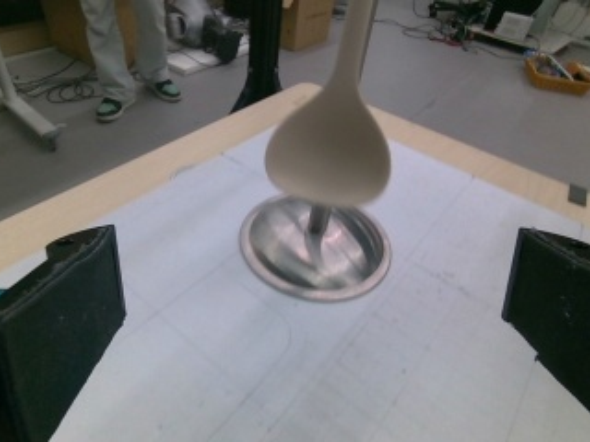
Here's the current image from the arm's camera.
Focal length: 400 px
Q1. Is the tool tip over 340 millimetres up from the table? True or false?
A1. false

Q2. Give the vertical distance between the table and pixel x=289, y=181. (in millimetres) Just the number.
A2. 107

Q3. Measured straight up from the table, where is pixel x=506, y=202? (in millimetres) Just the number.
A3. 0

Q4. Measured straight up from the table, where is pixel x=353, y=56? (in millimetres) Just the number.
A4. 186

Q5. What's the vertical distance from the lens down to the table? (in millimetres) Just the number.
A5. 276

